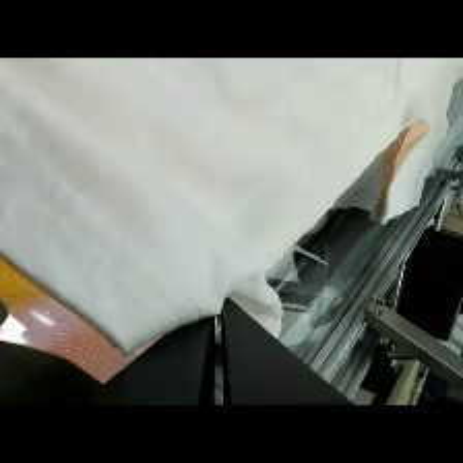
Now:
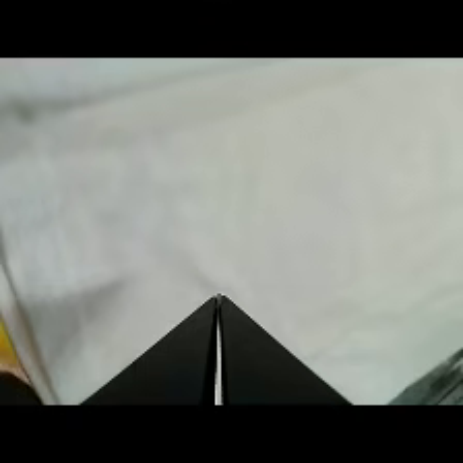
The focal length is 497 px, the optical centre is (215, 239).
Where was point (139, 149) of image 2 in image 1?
out of view
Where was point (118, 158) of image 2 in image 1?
out of view
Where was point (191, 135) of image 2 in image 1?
out of view
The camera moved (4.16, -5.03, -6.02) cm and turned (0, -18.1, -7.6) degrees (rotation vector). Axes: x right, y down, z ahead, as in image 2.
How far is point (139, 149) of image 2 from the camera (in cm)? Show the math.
In image 1: out of view, so can't triangulate
Estimated depth ≈ 20.7 cm
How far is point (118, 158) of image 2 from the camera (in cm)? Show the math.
In image 1: out of view, so can't triangulate
Estimated depth ≈ 20.2 cm
